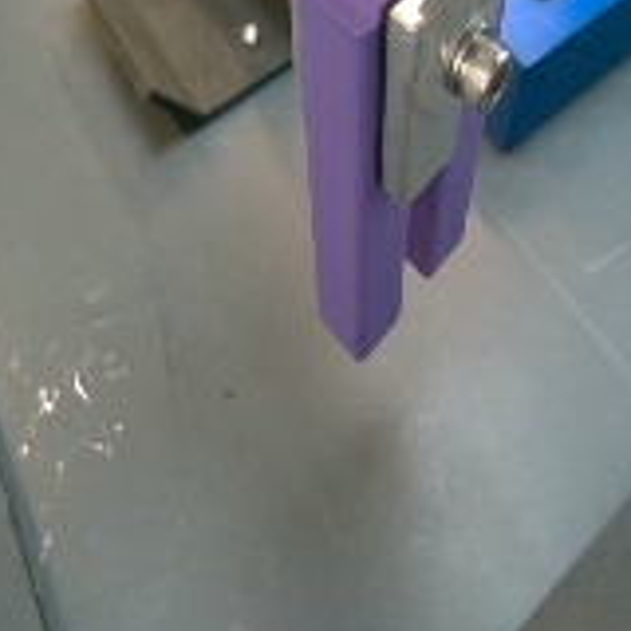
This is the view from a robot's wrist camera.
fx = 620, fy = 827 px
Is the spot at pixel (258, 289) or the spot at pixel (57, 530) the nearer one?
(A) the spot at pixel (258, 289)
(B) the spot at pixel (57, 530)
B
So how far away from us is the spot at pixel (65, 41) in this picture?
(A) 15.0 in
(B) 3.5 in
(C) 7.2 in
A
Work out how far the spot at pixel (447, 76) is from the camera's viewpoint.
(A) 1.2 in
(B) 2.3 in
(C) 4.6 in
C
Say which is more distant from the camera: the spot at pixel (494, 506) or the spot at pixel (356, 128).
(A) the spot at pixel (356, 128)
(B) the spot at pixel (494, 506)
B
What's the camera depth reading for the spot at pixel (573, 96)?
(A) 8.9 in
(B) 3.8 in
(C) 5.9 in
(D) 13.6 in
D
